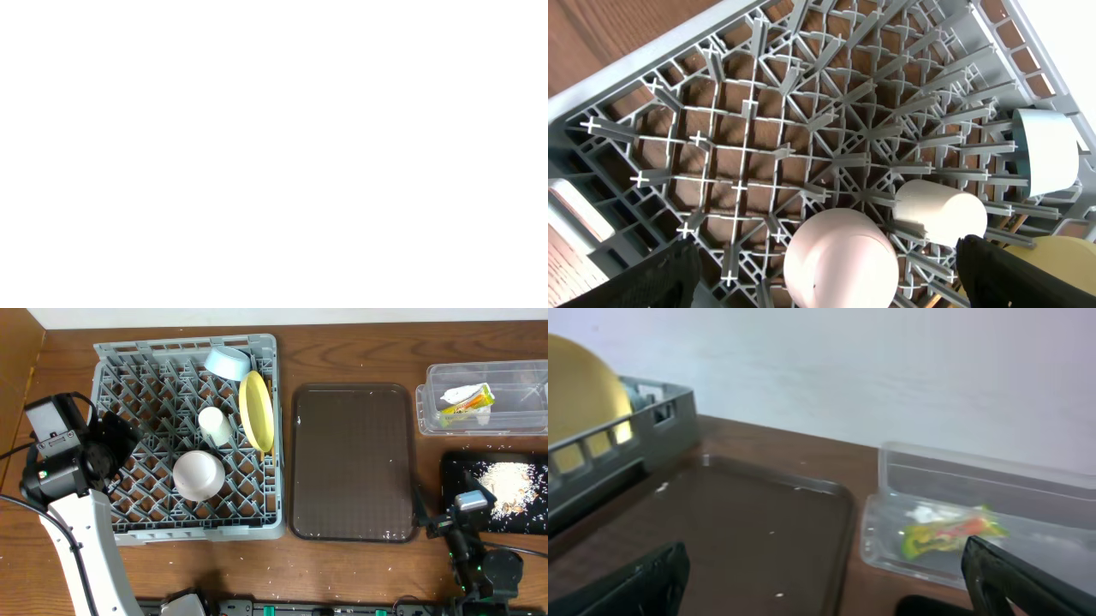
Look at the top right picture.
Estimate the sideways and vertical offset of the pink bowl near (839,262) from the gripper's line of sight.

right 0.6 inches, down 5.1 inches

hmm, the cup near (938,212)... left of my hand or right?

right

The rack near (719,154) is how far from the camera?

approx. 12.4 inches

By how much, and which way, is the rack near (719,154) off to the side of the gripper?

left 4.7 inches

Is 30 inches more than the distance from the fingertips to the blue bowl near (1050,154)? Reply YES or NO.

YES

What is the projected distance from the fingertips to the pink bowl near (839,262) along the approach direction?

approx. 4.5 inches

